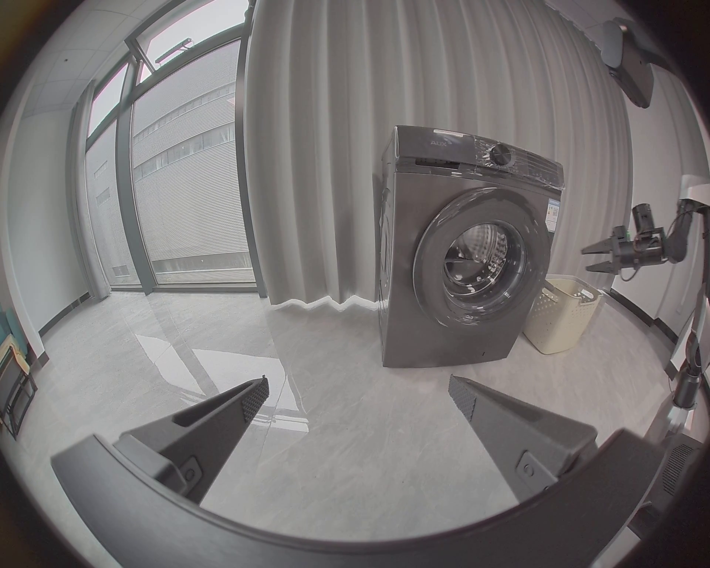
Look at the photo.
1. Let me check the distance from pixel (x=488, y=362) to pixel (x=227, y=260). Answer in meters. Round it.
approximately 1.85 metres
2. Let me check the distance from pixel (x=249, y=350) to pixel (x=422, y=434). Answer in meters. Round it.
approximately 0.84 metres
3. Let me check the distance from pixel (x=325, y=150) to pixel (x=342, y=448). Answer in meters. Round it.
approximately 1.21 metres
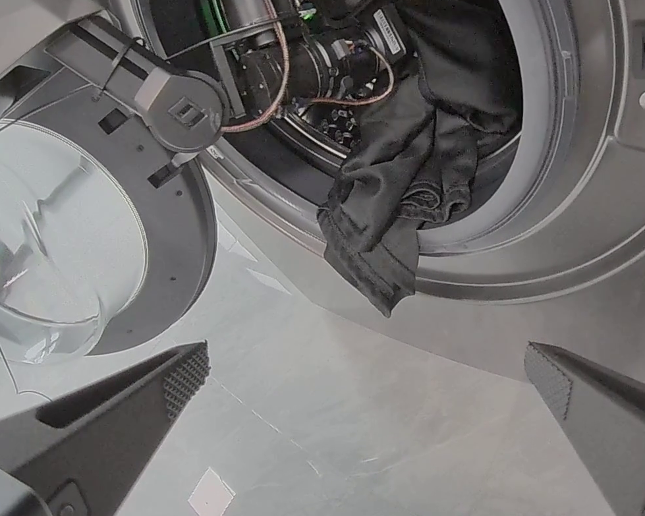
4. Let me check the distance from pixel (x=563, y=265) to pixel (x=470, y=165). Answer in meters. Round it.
approximately 0.11 metres
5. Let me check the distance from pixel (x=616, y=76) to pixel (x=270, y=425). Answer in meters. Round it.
approximately 0.68 metres
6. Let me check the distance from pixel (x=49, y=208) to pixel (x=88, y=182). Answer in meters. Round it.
approximately 0.06 metres
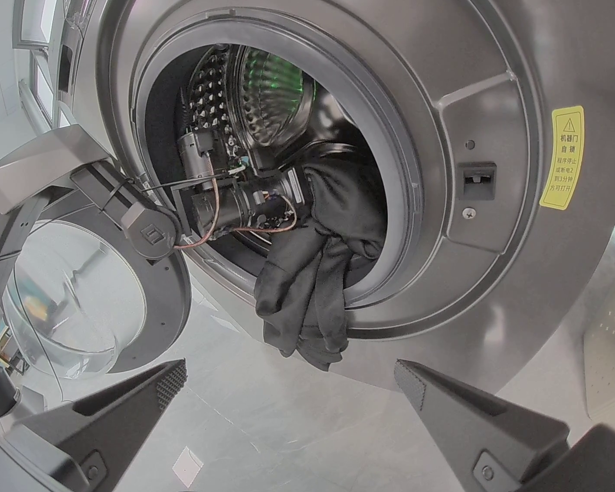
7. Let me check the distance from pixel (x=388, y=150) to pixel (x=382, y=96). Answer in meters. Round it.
approximately 0.03 metres
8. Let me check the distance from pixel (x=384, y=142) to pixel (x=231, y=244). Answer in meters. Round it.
approximately 0.30 metres
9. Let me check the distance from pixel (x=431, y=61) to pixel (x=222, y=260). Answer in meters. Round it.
approximately 0.34 metres
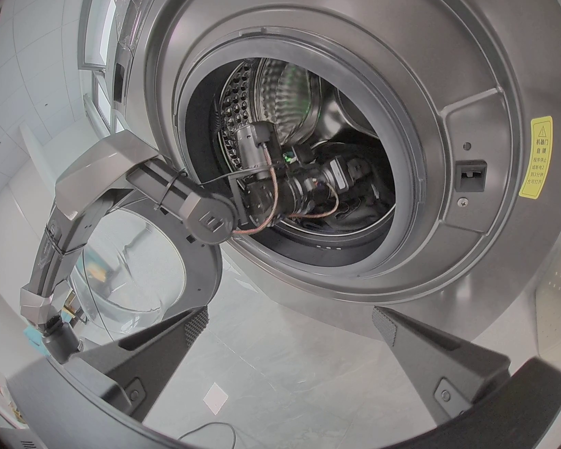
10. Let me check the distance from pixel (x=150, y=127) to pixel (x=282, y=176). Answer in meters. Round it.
approximately 0.25 metres
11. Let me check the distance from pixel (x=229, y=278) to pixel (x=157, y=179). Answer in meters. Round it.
approximately 0.83 metres
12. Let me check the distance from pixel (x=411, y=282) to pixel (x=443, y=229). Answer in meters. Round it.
approximately 0.10 metres
